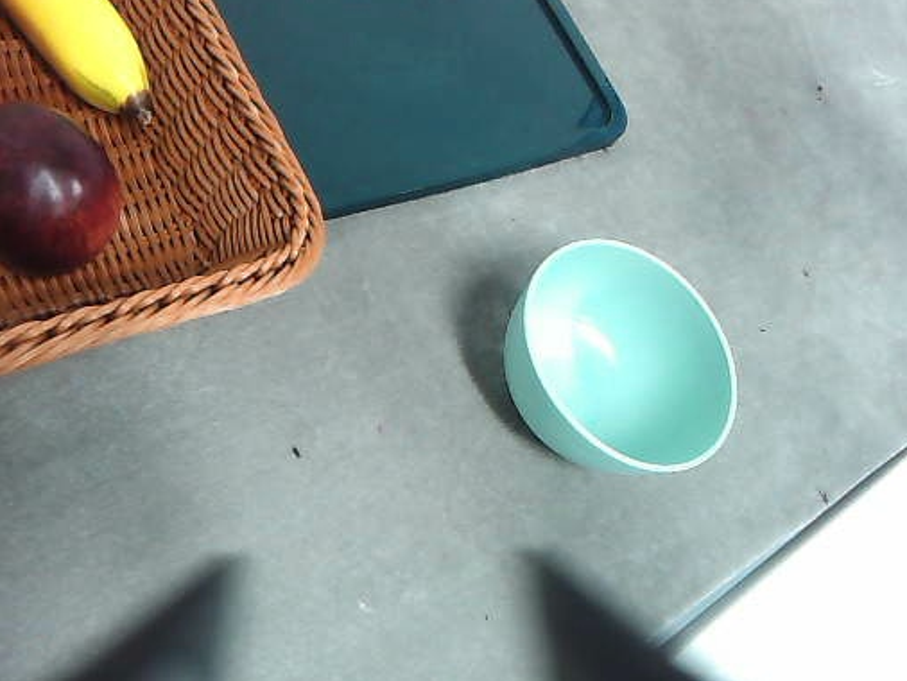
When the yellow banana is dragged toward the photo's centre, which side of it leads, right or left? right
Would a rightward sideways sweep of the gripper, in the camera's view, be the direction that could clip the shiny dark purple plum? no
